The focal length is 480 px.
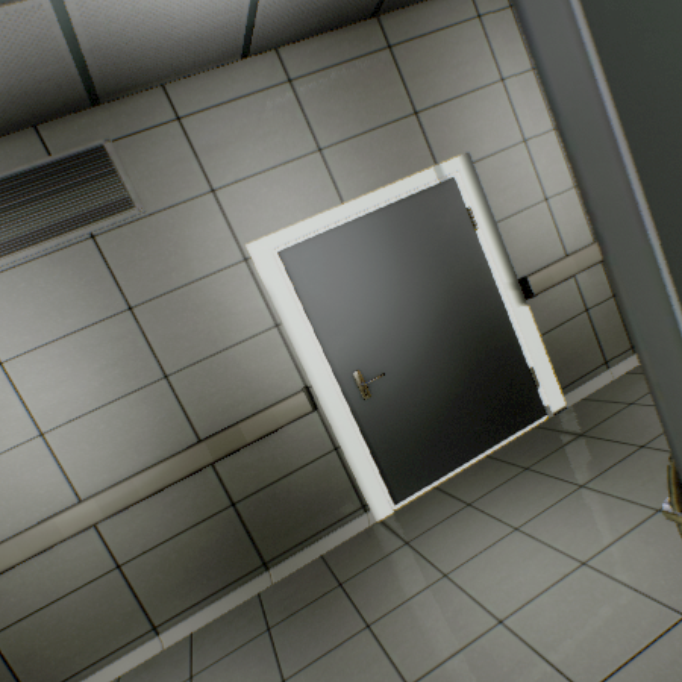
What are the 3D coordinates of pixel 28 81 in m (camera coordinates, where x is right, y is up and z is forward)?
(-1.62, 1.33, 2.61)

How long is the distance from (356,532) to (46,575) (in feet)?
6.72

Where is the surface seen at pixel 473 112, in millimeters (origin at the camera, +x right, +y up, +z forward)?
(1014, 1725, 3915)

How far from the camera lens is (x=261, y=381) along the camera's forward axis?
333cm

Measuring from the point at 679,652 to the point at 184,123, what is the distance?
372 centimetres

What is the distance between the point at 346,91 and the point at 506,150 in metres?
1.35

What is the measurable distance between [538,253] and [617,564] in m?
2.57

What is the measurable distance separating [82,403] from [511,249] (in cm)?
333

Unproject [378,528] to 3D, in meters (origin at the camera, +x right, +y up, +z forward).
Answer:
(0.27, -1.37, 3.41)

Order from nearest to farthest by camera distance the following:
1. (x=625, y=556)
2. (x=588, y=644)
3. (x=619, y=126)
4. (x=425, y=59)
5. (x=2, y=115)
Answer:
1. (x=619, y=126)
2. (x=588, y=644)
3. (x=625, y=556)
4. (x=2, y=115)
5. (x=425, y=59)

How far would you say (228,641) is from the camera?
2.82 metres

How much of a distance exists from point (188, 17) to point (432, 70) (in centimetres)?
187

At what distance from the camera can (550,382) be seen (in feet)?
13.1

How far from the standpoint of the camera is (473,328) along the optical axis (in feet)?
12.5

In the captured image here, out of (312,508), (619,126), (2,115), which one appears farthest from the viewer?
(312,508)

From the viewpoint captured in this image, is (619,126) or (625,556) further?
(625,556)

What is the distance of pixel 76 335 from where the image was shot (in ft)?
9.89

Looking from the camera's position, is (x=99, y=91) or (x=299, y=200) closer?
(x=99, y=91)

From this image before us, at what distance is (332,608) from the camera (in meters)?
2.71

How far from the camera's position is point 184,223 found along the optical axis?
3243 mm

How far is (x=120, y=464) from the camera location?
3043 millimetres

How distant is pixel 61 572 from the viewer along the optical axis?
291 cm

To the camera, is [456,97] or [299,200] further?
[456,97]
